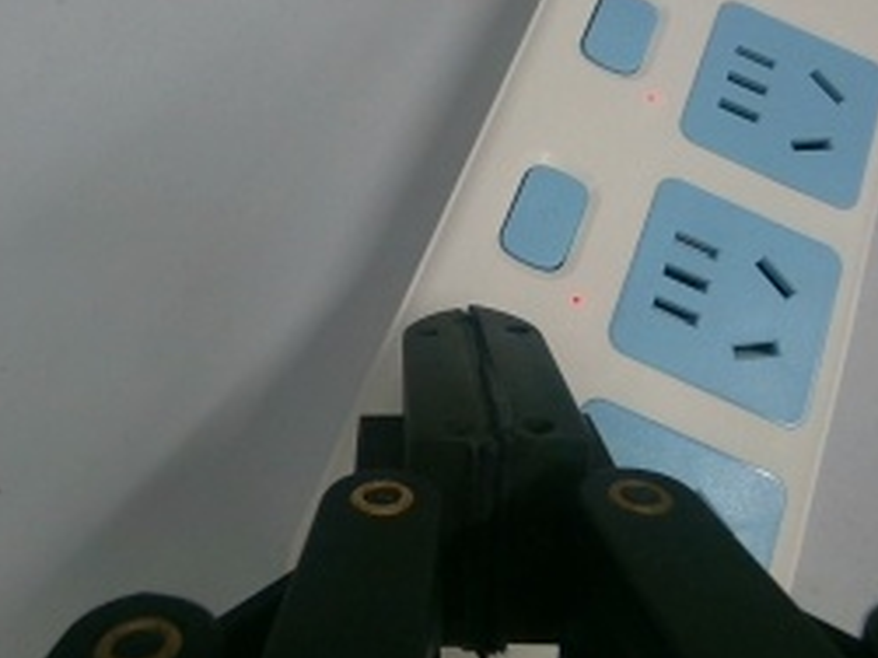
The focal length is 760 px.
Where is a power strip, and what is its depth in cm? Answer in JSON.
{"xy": [666, 204], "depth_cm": 13.1}
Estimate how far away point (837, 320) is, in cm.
12.8
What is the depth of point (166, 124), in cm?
15.6
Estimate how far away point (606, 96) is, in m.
0.136
